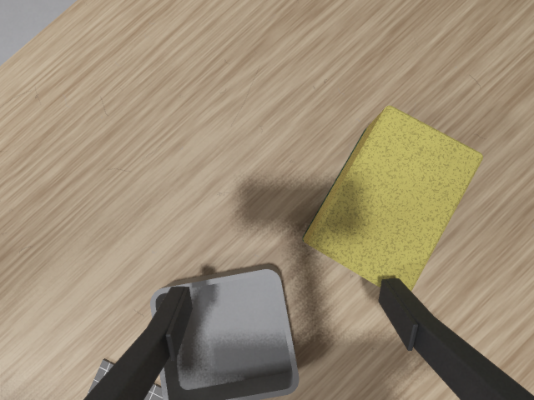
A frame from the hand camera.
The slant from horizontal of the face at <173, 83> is 0°.
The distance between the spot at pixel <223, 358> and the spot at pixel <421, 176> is 158 mm.
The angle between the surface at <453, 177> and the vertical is 90°.
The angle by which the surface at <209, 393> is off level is 90°.
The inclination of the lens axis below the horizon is 84°.
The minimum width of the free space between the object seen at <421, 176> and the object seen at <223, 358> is 25 mm.
